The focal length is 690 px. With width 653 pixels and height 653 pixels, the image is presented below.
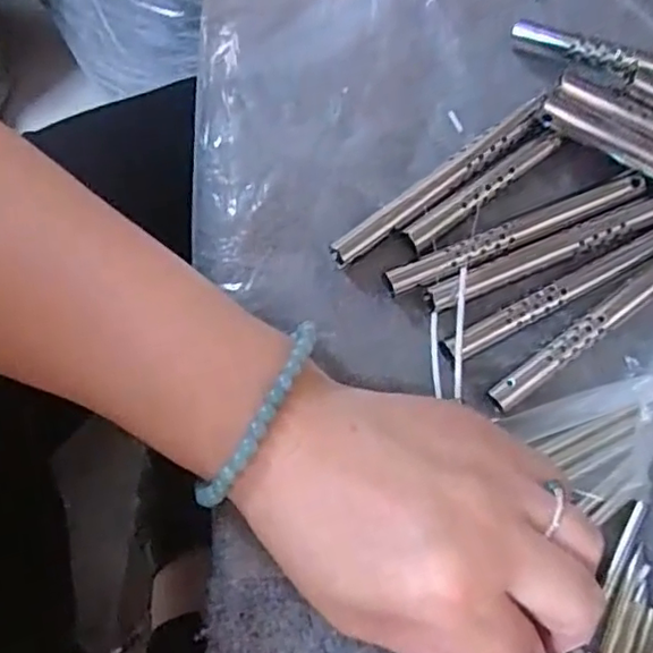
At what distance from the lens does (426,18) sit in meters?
0.285

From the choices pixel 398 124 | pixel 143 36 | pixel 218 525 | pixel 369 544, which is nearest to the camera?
pixel 369 544

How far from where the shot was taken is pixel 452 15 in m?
0.286

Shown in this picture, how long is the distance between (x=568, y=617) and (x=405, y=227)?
142 mm

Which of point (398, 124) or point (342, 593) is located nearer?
point (342, 593)

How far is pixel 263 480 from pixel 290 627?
0.063 metres

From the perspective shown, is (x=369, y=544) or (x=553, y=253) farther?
(x=553, y=253)

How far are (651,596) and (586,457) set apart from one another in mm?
52

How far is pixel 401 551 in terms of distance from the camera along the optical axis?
18.8 centimetres

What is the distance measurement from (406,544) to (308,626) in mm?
67

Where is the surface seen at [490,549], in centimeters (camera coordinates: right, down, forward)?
(4.5, 6.1, 18.8)

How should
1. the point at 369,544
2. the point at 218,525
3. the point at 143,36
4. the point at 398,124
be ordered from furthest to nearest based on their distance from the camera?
the point at 143,36
the point at 398,124
the point at 218,525
the point at 369,544

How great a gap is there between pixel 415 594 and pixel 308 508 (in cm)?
3.8

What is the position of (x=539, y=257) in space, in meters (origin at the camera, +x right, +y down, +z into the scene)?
(0.081, -0.026, 0.264)

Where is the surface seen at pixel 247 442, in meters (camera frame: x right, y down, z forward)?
(-0.023, 0.034, 0.205)

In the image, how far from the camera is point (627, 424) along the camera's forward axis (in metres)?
0.257

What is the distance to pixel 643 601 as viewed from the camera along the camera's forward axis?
0.243 metres

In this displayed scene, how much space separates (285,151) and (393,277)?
0.067 m

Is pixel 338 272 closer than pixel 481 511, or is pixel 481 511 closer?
pixel 481 511

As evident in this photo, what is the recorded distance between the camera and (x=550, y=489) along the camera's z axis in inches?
8.39

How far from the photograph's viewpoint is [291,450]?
206mm

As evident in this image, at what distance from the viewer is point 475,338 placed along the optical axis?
0.834 ft

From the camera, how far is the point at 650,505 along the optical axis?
248mm
